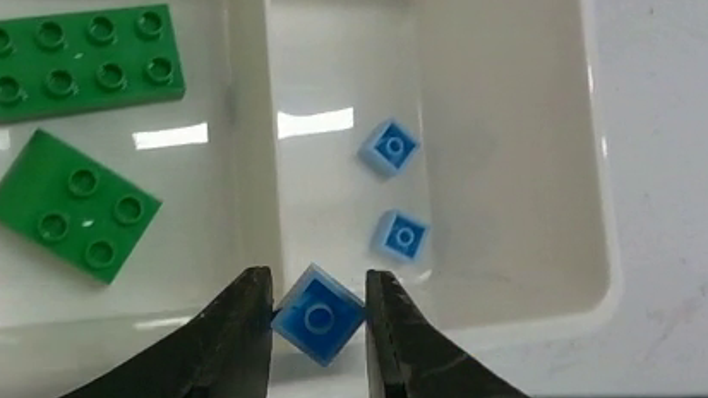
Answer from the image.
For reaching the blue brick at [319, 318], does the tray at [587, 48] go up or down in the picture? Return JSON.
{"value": "down"}
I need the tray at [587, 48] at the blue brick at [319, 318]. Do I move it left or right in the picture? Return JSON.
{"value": "left"}
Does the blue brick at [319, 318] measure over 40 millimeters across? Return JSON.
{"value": false}
